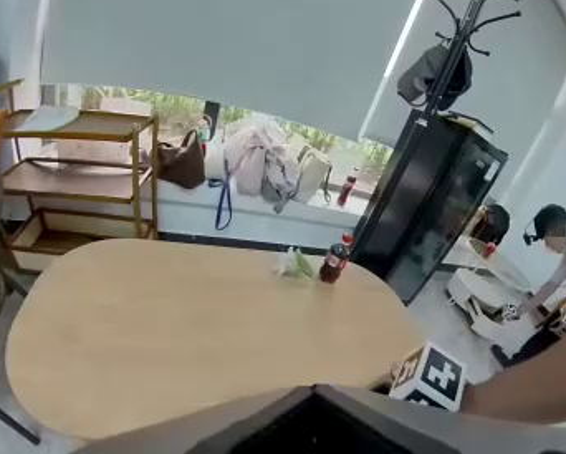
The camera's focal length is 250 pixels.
I'd like to know which is nearer the camera: the spot at pixel [149, 222] or the spot at pixel [148, 247]. Reply in plain English.
Answer:
The spot at pixel [148, 247], it seems.
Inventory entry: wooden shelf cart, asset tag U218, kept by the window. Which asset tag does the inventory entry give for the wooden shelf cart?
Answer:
U218
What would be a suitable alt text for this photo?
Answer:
A light wooden table with a bottle of dark drink on it, near a window with bags on the sill.
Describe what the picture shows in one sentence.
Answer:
A room with a rounded wooden table, a wooden shelf cart, bags along a windowsill, a black cabinet beside a coat stand, and a person at the right by a white table.
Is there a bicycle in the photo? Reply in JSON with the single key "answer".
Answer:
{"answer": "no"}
Work out which of the spot at pixel [508, 149] and the floor at [442, 328] is closer to the camera. Reply in plain English.
Answer:
It's the floor at [442, 328].
What is the depth value of the spot at pixel [477, 282]? Give it in feet. No need to be exact. Reply in plain English.
Answer:
5 ft, roughly.
